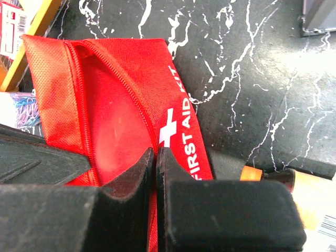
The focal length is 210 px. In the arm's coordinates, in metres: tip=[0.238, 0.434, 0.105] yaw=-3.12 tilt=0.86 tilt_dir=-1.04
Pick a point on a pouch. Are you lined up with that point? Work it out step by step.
Pouch: pixel (113, 99)
Going straight down, the gripper lands at: (197, 132)
Gap right in the picture ≈ -0.034 m
Gap up in the picture ≈ 0.036 m
Picture right, in the arm's axes = (cos(yaw), sin(yaw)) = (cos(-3.12), sin(-3.12)) = (-1.000, -0.022)
Picture up, in the arm's axes = (-sin(yaw), cos(yaw)) = (0.022, -1.000)
Move = gap right × picture right + gap up × picture up = -0.034 × (-1.000, -0.022) + 0.036 × (0.022, -1.000) = (0.035, -0.035) m
New position = tip + move = (0.238, 0.434) + (0.035, -0.035) = (0.273, 0.399) m
Distance to move = √(0.035² + (-0.035)²) = 0.049 m
Lined up (within 0.02 m)? 0.049 ≥ 0.02, so no
